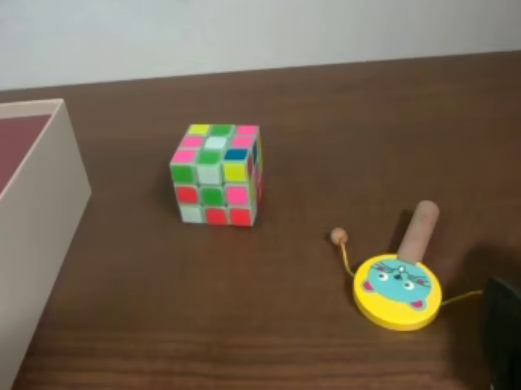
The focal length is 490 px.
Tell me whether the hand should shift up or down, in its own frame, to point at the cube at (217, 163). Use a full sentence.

For pointing at the cube at (217, 163), the required vertical shift in the gripper frame is down.

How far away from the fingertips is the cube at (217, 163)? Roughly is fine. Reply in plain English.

Straight-line range from the fingertips to the cube at (217, 163): 0.26 meters.

